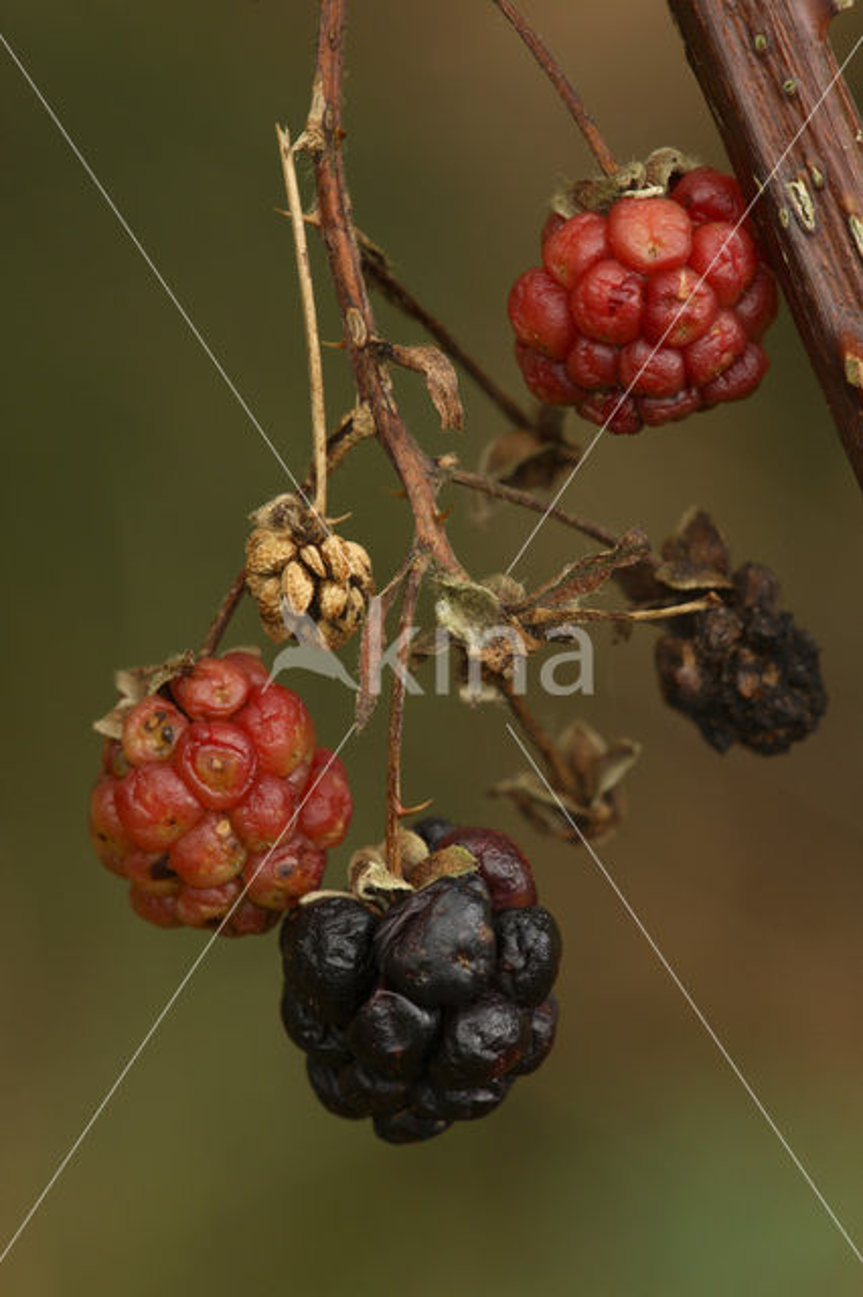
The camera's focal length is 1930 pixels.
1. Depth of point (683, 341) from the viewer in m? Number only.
0.104
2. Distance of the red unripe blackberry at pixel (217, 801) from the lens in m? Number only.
0.104
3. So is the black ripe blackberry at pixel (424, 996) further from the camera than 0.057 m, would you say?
Yes.
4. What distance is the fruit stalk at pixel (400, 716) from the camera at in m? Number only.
0.101
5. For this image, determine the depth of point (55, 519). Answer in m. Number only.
0.152
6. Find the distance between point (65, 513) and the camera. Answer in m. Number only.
0.152
